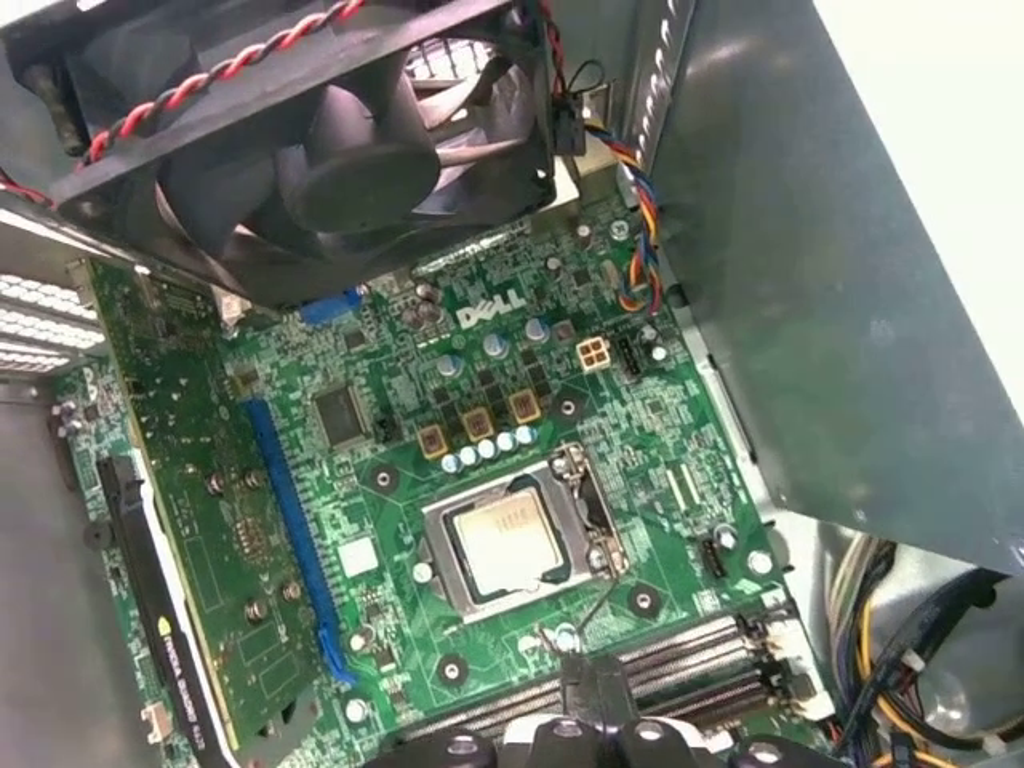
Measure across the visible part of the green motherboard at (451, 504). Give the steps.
Actual span ≈ 18.8 cm
Endpoints: (167, 538), (739, 470)
Apparent span = √((739 − 167)² + (538 − 470)²) = 576 px
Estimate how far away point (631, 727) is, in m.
0.117
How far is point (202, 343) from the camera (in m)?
0.224
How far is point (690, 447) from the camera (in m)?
0.233
